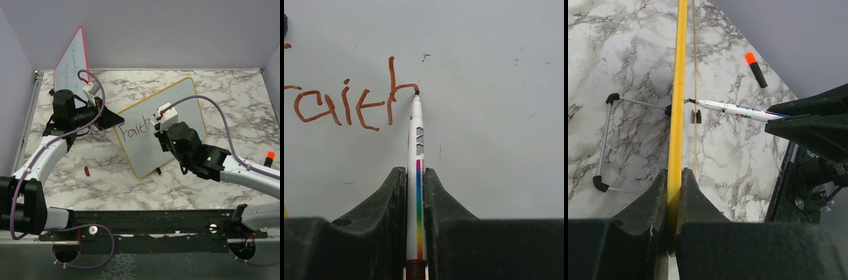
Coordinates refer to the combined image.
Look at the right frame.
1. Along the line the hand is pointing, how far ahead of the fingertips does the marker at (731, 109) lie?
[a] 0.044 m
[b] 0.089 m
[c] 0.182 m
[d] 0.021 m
b
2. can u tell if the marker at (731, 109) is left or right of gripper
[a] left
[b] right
b
